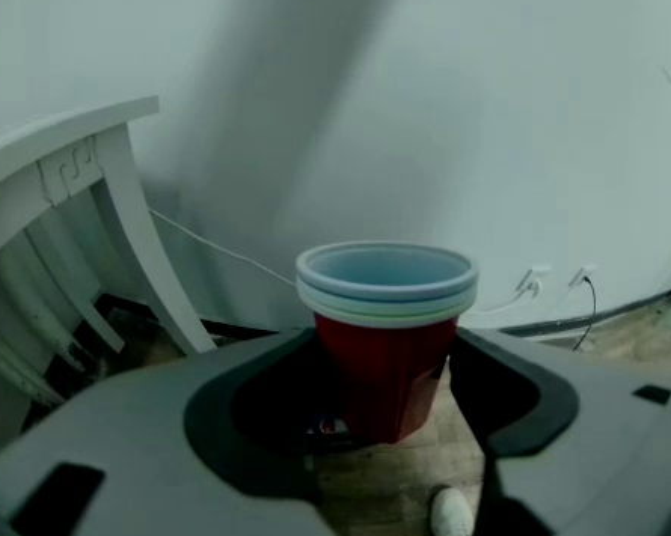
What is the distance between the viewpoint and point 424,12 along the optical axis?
0.18 meters

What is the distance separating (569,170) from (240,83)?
663mm

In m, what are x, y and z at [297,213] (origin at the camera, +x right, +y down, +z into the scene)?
(-0.075, -0.104, 0.439)

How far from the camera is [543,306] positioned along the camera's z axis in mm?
644

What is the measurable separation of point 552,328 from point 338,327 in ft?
3.85

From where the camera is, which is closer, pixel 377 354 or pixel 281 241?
pixel 377 354

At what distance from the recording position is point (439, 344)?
0.299 feet

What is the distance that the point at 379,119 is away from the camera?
0.30 metres

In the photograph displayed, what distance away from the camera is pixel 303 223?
0.46 meters

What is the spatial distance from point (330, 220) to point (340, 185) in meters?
0.08

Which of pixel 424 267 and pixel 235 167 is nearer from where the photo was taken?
pixel 424 267

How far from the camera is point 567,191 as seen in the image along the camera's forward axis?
33.5 centimetres

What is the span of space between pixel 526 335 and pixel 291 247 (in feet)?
3.17

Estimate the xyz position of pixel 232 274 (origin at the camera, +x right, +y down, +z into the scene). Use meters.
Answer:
(-0.260, 0.022, 0.586)

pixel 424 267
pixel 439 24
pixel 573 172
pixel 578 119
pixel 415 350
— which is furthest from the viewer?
pixel 573 172

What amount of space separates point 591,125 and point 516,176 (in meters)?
0.22

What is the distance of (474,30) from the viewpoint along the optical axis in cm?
17.8

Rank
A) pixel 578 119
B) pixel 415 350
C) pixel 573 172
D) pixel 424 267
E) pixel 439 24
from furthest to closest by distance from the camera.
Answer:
pixel 573 172, pixel 578 119, pixel 439 24, pixel 424 267, pixel 415 350

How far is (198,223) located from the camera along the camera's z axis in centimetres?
47.7

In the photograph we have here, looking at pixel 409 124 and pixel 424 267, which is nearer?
pixel 424 267

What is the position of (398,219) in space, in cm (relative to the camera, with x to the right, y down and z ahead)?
(12.4, -9.6, 43.2)

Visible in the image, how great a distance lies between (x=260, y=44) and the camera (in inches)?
9.28

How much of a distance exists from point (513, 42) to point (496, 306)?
2.331ft
